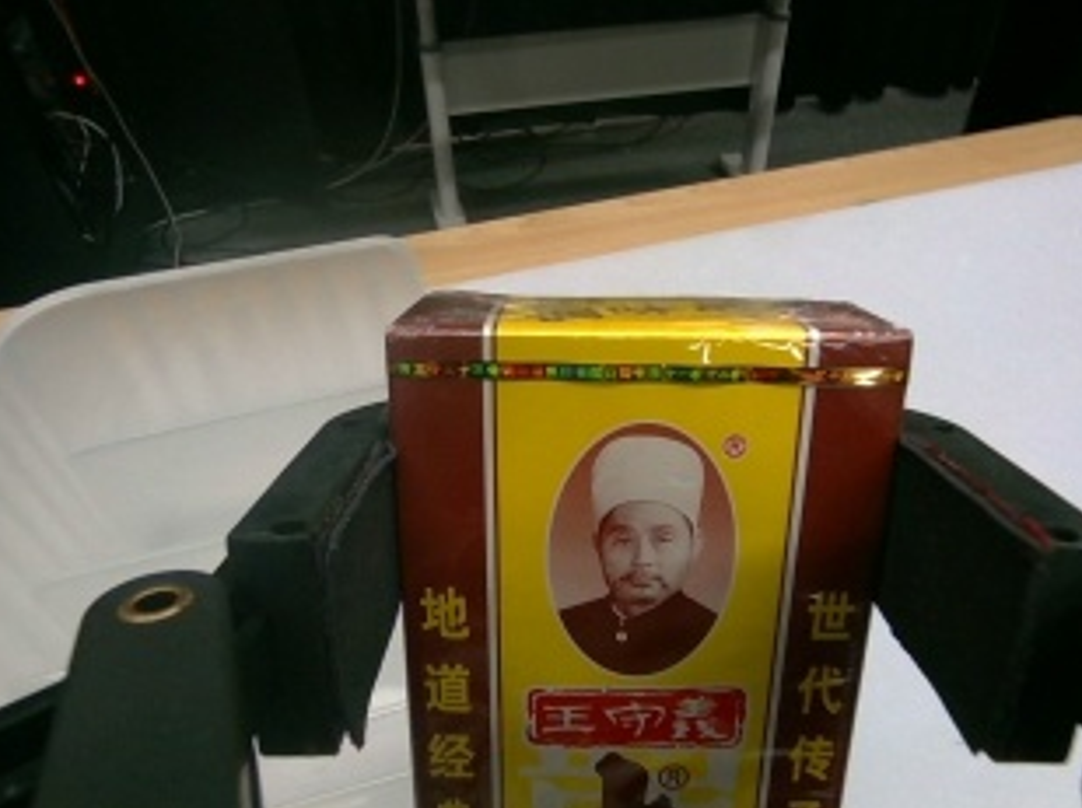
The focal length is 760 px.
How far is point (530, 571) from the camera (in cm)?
8.8
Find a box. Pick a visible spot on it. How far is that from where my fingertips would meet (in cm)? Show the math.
Where the fingertips would meet: at (625, 463), depth ≈ 11.4 cm
Box: at (646, 438), depth ≈ 8.3 cm
Forward = object depth - fingertip depth = 8.3 - 11.4 = -3.1 cm
Right of the fingertips ≈ 0.0 cm
Down from the fingertips ≈ -0.5 cm
Straight-line distance = √(forward² + right² + down²) = √((-3.1)² + 0.0² + (-0.5)²) = 3.1 cm
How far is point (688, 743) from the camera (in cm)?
9.4
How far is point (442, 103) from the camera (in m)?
1.416
